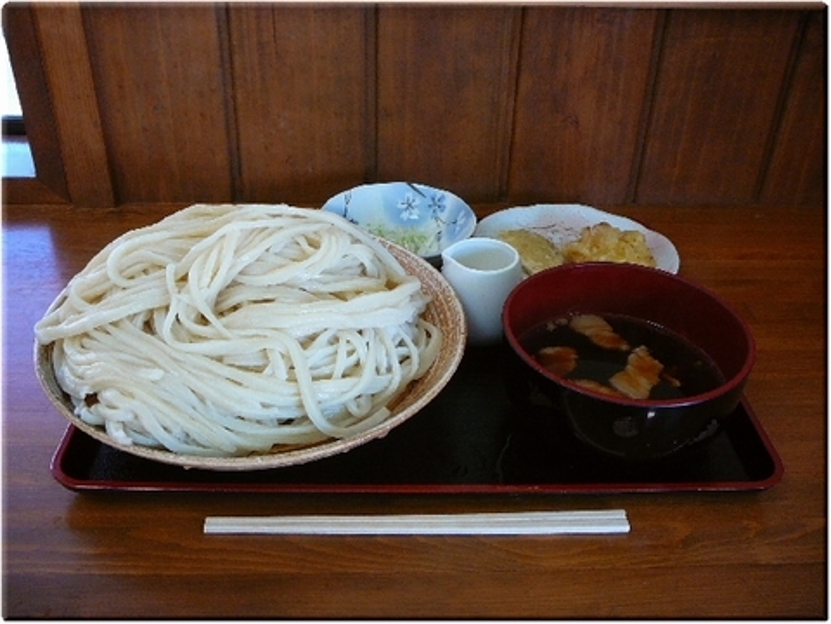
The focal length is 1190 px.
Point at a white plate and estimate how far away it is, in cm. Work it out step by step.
Pixel: (572, 226)
Edges: (483, 219), (674, 245)
Size in pixels = sqrt((674 - 483)^2 + (245 - 219)^2) = 193 px
True size: about 13.7 cm
Distance from the camera = focal length * true size / size in pixels = 1190 * 13.7 / 193 = 84.5 cm
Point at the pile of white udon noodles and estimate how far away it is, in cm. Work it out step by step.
Pixel: (239, 330)
Edges: (38, 340), (430, 323)
Size in pixels = sqrt((430 - 38)^2 + (340 - 323)^2) = 392 px
True size: about 21.0 cm
Distance from the camera = focal length * true size / size in pixels = 1190 * 21.0 / 392 = 63.8 cm
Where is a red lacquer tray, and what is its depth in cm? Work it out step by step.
Pixel: (452, 458)
Edges: (52, 463), (774, 453)
Size in pixels = sqrt((774 - 52)^2 + (463 - 453)^2) = 722 px
True size: about 38.7 cm
Distance from the camera = focal length * true size / size in pixels = 1190 * 38.7 / 722 = 63.8 cm
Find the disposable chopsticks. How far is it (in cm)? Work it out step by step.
Pixel: (426, 524)
Edges: (205, 527), (627, 524)
Size in pixels = sqrt((627 - 205)^2 + (527 - 524)^2) = 422 px
True size: about 21.7 cm
Distance from the camera = focal length * true size / size in pixels = 1190 * 21.7 / 422 = 61.2 cm
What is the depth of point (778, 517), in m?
0.62
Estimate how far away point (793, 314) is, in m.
0.78
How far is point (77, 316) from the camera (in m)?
0.64
